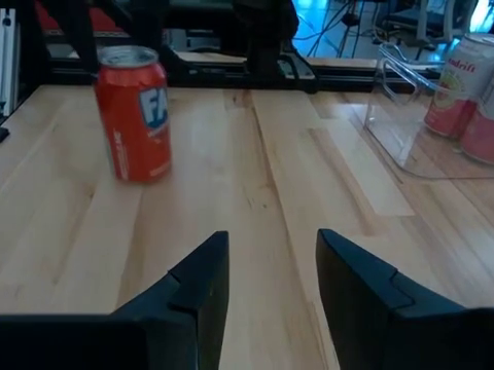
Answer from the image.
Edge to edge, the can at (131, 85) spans 6.0 cm.
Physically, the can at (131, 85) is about 12.8 cm in length.
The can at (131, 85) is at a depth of 28.0 cm.
